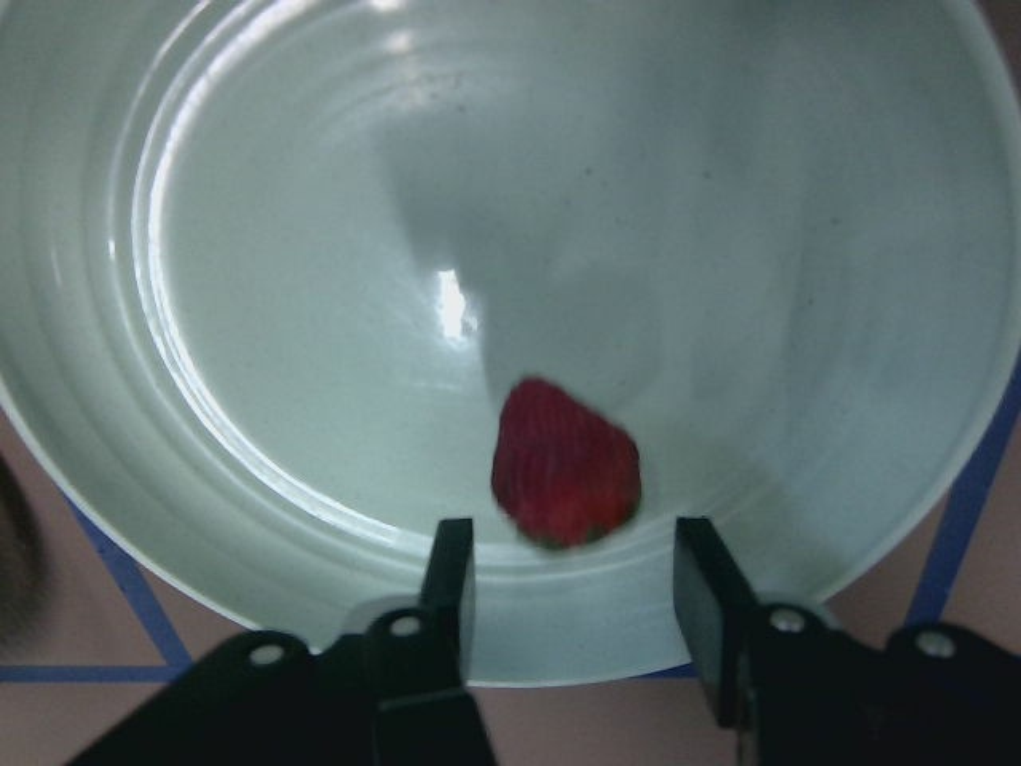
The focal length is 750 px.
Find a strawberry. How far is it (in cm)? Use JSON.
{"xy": [565, 479], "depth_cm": 15.2}
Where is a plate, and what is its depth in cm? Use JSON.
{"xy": [303, 227], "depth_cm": 14.7}
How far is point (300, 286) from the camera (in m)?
0.155
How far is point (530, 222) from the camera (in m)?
0.145
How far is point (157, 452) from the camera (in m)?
0.175
